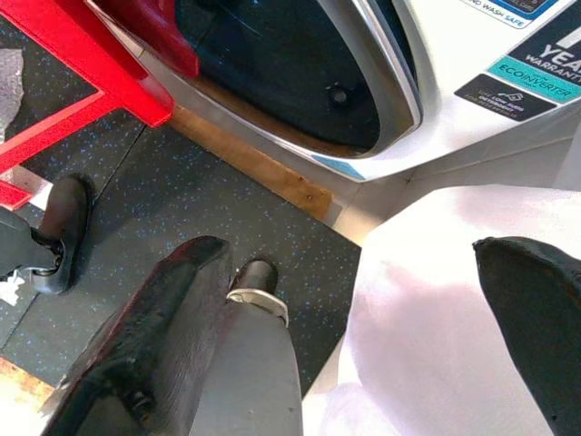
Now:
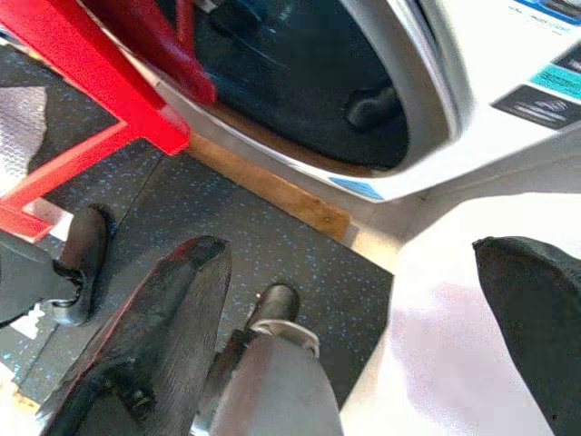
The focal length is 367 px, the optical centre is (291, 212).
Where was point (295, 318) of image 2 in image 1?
[274, 293]
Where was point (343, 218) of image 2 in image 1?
[325, 196]
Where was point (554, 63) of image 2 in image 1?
[509, 55]
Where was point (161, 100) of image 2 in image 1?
[142, 70]
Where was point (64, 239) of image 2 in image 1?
[43, 208]
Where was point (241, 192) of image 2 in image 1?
[223, 167]
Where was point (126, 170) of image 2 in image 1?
[107, 140]
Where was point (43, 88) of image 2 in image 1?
[19, 51]
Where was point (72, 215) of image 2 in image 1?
[51, 184]
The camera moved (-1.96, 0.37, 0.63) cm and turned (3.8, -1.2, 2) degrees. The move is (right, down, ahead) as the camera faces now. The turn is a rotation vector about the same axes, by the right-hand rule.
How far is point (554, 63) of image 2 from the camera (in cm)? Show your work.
Match in image 1: (509, 55)
Lens distortion: small
Corrected for the turn = (509, 55) rotated by (-3.8, 1.2, -2) degrees = (508, 74)
Disparity in x = 508 - 554 = -46 px
Pixels from centre = 508 - 291 = 217 px
Depth = (focal length * move right - pixels from centre * move ahead) / disparity = (367 * (-1.96) - 217 * 0.63) / (-46) = (-719.32 - 136.71) / (-46) = -856.03 / (-46) = 18.6 cm
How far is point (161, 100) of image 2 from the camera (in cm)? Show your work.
Match in image 1: (142, 70)
Lens distortion: small
Corrected for the turn = (142, 70) rotated by (-3.8, 1.2, -2) degrees = (150, 103)
Disparity in x = 150 - 161 = -11 px
Pixels from centre = 150 - 291 = -141 px
Depth = (focal length * move right - pixels from centre * move ahead) / disparity = (367 * (-1.96) - (-141) * 0.63) / (-11) = (-719.32 - (-88.83)) / (-11) = -630.49 / (-11) = 57.3 cm
